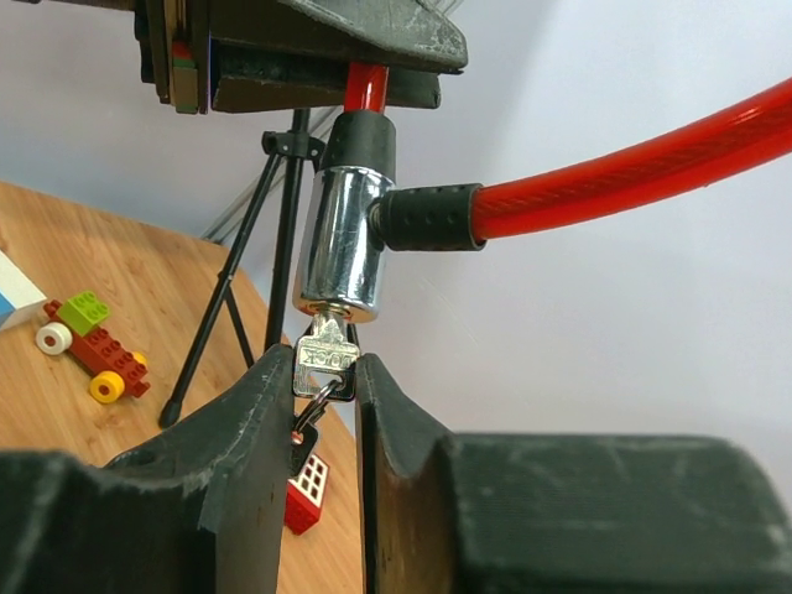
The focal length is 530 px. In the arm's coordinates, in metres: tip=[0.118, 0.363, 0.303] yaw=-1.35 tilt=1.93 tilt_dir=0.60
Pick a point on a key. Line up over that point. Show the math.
Key: pixel (326, 353)
Going straight down, the gripper lands at: (323, 358)
Offset right in the image ≈ -0.004 m
Offset up in the image ≈ -0.011 m
Image right, in the arm's axes = (cos(yaw), sin(yaw)) = (cos(-1.35), sin(-1.35)) = (0.219, -0.976)
Image up, in the arm's axes = (-sin(yaw), cos(yaw)) = (0.976, 0.219)
Move = offset right × image right + offset up × image up = -0.004 × (0.219, -0.976) + (-0.011) × (0.976, 0.219) = (-0.012, 0.001) m
New position = tip + move = (0.118, 0.363) + (-0.012, 0.001) = (0.106, 0.364) m
Length of the move = √((-0.012)² + 0.001²) = 0.012 m
Lined up to begin with (within 0.02 m)? 0.012 < 0.02, so yes
